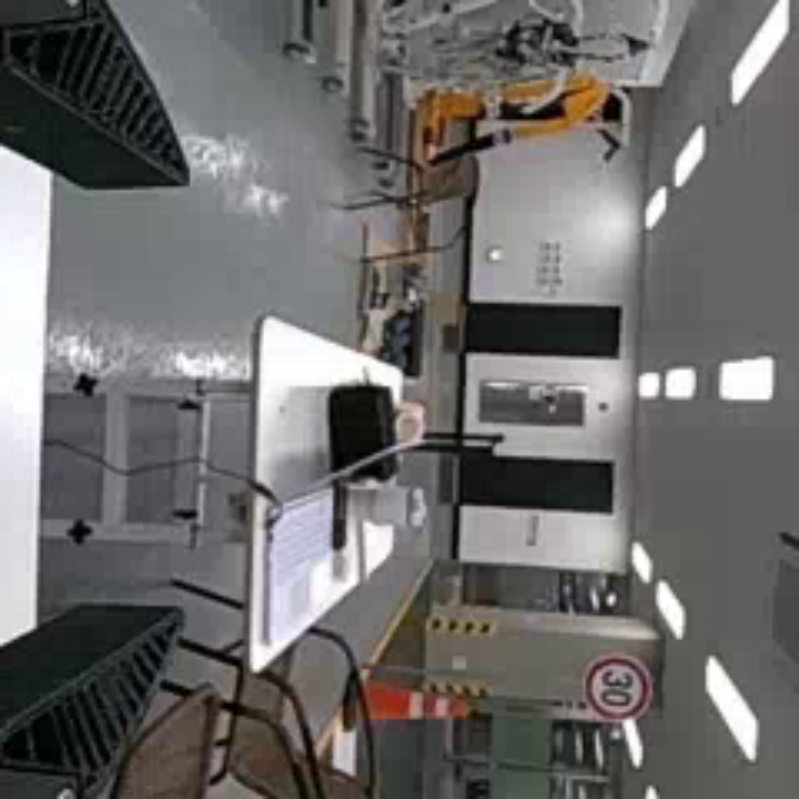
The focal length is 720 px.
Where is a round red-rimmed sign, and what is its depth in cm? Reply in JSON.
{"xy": [617, 674], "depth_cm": 472.0}
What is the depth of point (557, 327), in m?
9.346
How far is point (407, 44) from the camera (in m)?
4.792
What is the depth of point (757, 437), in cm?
503.4
